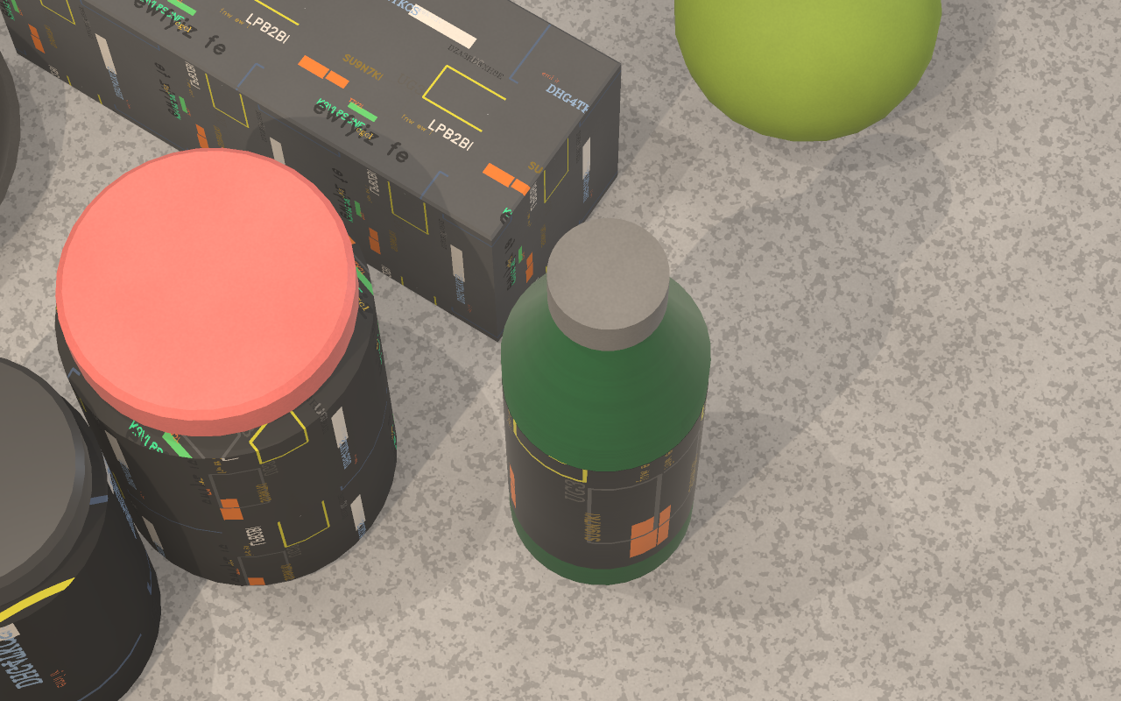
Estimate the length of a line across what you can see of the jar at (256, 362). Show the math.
True span ≈ 8.1 cm
Endpoints: (74, 392), (380, 342)
Span in the image = sqrt((380 - 74)^2 + (392 - 342)^2) = 310 px
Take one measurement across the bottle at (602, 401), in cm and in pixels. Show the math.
True span ≈ 5.3 cm
Endpoints: (503, 401), (705, 401)
Span in the image = 705 - 503 = 202 px
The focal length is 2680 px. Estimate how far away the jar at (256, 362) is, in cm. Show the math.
Distance from the camera = focal length * true span / span in the image = 2680 * 8.1 / 310 = 70.0 cm
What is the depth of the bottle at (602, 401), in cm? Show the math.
Distance from the camera = focal length * true span / span in the image = 2680 * 5.3 / 202 = 70.3 cm
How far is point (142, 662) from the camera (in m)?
0.77
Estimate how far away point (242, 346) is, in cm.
67.5
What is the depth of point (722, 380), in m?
0.81
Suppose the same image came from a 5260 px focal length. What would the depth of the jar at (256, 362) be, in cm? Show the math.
Distance from the camera = focal length * true span / span in the image = 5260 * 8.1 / 310 = 137.4 cm
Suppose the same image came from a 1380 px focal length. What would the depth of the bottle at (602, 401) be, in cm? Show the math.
Distance from the camera = focal length * true span / span in the image = 1380 * 5.3 / 202 = 36.2 cm
